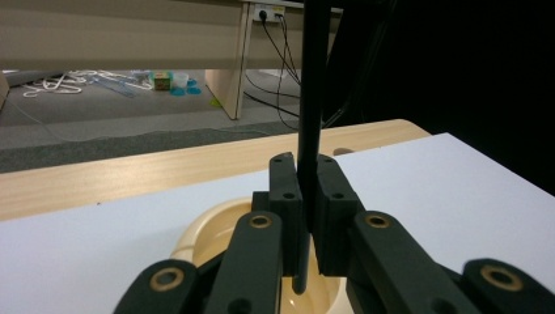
The surface at x=148, y=32 is it farther from camera than the surface at x=181, y=182? Reply YES or NO. -> YES
I'm trying to figure out how much farther back the surface at x=296, y=52 is than the surface at x=84, y=251. Any idea? I need it in m. -> 1.4
the depth at the surface at x=93, y=158? I need it in m. -> 1.3
Depth check: which is nearer the camera, the surface at x=219, y=18 or the surface at x=104, y=281? -> surface at x=104, y=281
